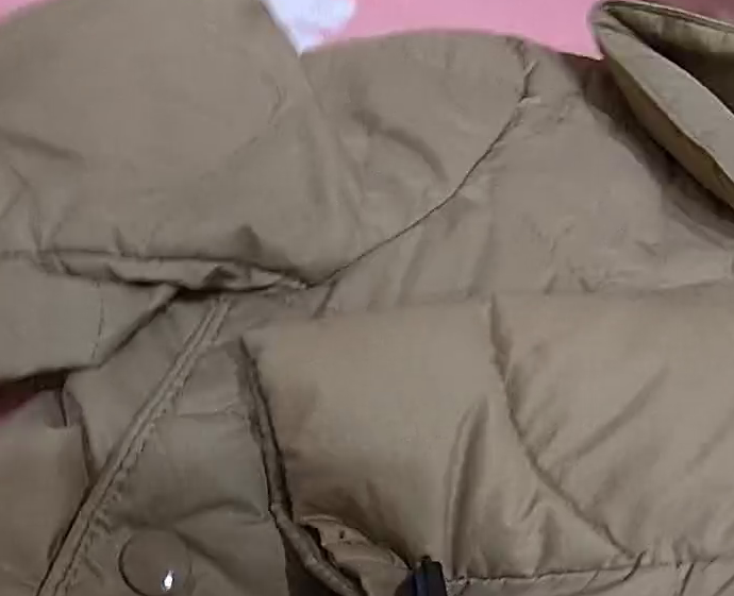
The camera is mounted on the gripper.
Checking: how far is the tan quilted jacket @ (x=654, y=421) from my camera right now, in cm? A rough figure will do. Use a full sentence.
In this image, the depth of the tan quilted jacket @ (x=654, y=421) is roughly 14 cm.
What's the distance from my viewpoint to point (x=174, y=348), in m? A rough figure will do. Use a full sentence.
Relative to the camera, point (x=174, y=348) sits at a depth of 0.14 m.
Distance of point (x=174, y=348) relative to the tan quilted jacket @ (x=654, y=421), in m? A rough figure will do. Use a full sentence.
A string stretched from the tan quilted jacket @ (x=654, y=421) to point (x=174, y=348) would measure 0.11 m.
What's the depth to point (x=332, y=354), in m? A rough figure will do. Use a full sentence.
Point (x=332, y=354) lies at roughly 0.14 m from the camera.
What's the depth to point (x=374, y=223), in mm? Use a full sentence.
From the viewpoint of this photo, point (x=374, y=223) is 172 mm away.
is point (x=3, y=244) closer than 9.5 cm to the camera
no
